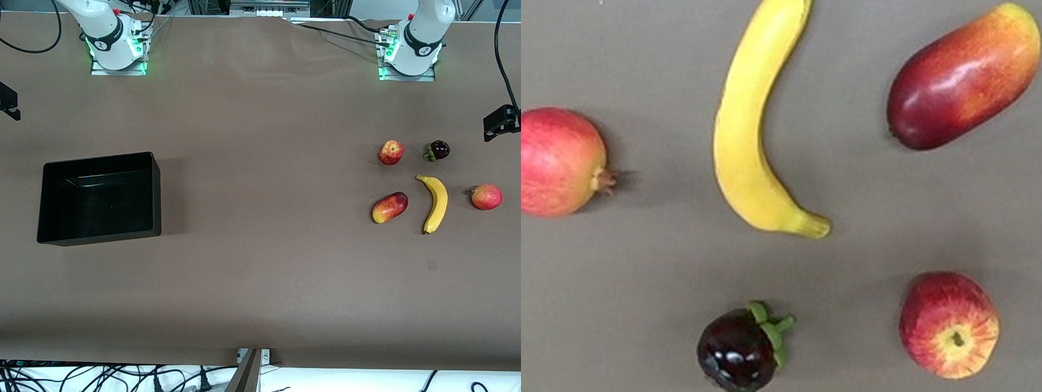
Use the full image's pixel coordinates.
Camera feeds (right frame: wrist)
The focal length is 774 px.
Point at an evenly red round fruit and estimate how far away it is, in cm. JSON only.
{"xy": [549, 162], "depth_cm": 51.5}
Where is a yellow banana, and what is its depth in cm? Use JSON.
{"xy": [754, 118], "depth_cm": 53.6}
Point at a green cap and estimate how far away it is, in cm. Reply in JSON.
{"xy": [780, 330], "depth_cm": 58.3}
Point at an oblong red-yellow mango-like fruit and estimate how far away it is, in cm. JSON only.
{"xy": [963, 76], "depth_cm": 50.0}
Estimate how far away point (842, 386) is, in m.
0.611
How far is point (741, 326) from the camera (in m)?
0.561
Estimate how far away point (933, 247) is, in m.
0.584
